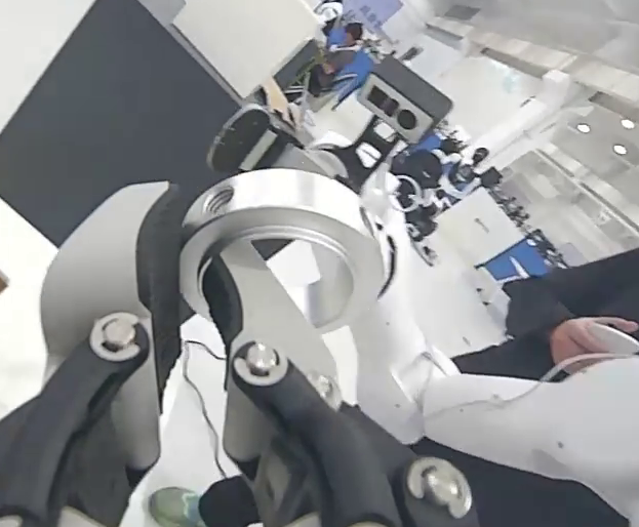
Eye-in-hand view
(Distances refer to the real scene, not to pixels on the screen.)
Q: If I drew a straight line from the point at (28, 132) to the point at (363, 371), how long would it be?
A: 40.6 in.
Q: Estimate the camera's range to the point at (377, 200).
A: 20.2 in.
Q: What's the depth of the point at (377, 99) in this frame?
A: 16.0 in.
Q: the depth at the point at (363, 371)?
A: 26.7 in.
